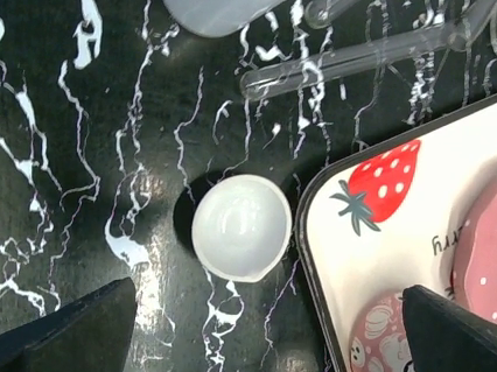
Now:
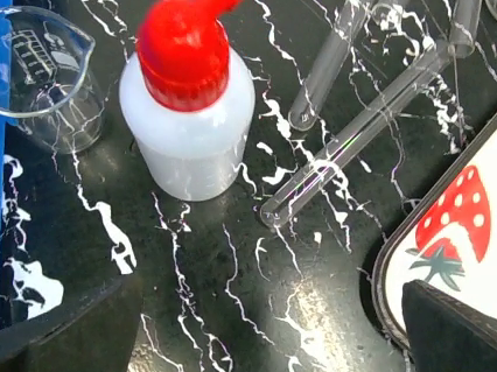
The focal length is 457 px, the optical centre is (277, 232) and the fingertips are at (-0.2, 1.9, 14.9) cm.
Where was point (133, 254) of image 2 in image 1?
[99, 43]
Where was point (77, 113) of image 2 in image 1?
out of view
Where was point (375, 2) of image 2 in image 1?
out of view
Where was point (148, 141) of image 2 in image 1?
out of view
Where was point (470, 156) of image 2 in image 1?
[422, 133]
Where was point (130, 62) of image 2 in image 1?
out of view
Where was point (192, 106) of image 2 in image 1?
out of view
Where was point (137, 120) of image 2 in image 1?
out of view
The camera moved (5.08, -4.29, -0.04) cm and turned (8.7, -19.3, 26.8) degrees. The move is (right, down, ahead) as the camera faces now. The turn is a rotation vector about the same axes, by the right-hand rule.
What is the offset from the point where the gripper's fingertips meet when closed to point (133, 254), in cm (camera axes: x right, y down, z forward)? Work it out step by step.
Match in image 1: (99, 43)
Lens distortion: small
Corrected for the turn = (99, 43) rotated by (-8.7, 19.3, -26.8) degrees = (218, 185)
Parallax in x = 218 − 133 = 85 px
Pixels from centre = 218 − 277 = -59 px
Depth = (focal length × move right − pixels from centre × move ahead) ÷ parallax = (457 × 5.08 − (-59) × (-0.04)) ÷ 85 = (2321.56 − 2.36) ÷ 85 = 2319.2 ÷ 85 = 27.3 cm
Right of the camera = (x − centre x) × depth ÷ focal length = (133 − 277) × 27.3 ÷ 457 = -8.6 cm
Down from the camera = (y − centre y) × depth ÷ focal length = (254 − 232) × 27.3 ÷ 457 = 1.3 cm
Offset = (right, down, depth) − fingertips = (-8.6, 1.3, 27.3) − (-0.2, 1.9, 14.9) = (-8.4, -0.6, 12.4) cm
Would the fingertips close on that exact spot? no
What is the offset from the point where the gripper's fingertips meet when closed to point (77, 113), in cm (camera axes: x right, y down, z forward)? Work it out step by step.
Match in image 1: out of view, so can't triangulate
Estimated depth ≈ 23.7 cm
Right of the camera = (x − centre x) × depth ÷ focal length = (77 − 277) × 23.7 ÷ 457 = -10.4 cm
Down from the camera = (y − centre y) × depth ÷ focal length = (113 − 232) × 23.7 ÷ 457 = -6.2 cm
Offset = (right, down, depth) − fingertips = (-10.4, -6.2, 23.7) − (-0.2, 1.9, 14.9) = (-10.2, -8.1, 8.8) cm
Would the fingertips close on that exact spot? no
